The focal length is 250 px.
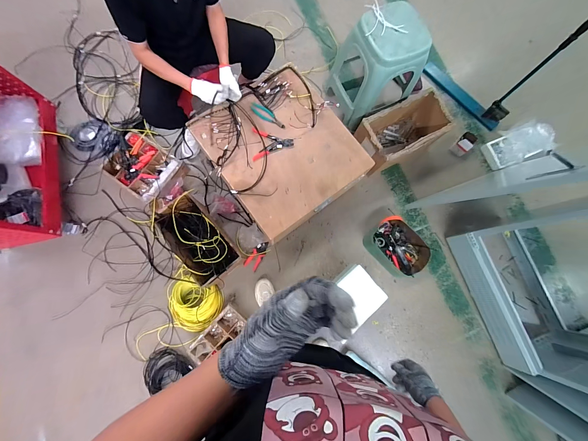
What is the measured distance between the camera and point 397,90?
145.5 centimetres

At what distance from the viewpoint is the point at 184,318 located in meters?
1.235

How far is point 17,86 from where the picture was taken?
45.49 inches

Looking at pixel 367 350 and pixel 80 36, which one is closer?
pixel 367 350

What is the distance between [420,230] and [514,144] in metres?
0.733

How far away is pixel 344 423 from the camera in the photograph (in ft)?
0.672

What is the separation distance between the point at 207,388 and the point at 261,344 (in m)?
0.102

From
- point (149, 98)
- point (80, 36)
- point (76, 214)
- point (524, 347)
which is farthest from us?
point (80, 36)

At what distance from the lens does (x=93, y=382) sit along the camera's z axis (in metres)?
1.239

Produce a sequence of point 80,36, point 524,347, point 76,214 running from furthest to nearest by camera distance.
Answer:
point 80,36 → point 76,214 → point 524,347

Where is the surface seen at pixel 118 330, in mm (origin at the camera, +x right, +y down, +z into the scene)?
(-865, 544, 1240)

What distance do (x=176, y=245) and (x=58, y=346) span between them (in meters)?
0.807

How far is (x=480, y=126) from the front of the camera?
63.14 inches

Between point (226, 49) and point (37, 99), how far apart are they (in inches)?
38.61

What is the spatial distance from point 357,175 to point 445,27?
146.8 cm

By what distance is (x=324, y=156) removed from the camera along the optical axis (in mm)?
1158

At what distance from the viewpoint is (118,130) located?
1.315 m

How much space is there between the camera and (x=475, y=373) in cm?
133.8

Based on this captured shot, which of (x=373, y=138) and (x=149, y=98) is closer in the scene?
(x=149, y=98)

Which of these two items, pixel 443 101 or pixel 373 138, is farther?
pixel 443 101

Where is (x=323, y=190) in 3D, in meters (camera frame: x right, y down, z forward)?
(0.130, -0.133, 1.117)

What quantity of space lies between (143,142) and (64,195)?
457 mm

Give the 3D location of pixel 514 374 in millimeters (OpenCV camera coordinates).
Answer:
(1110, 776, 1268)
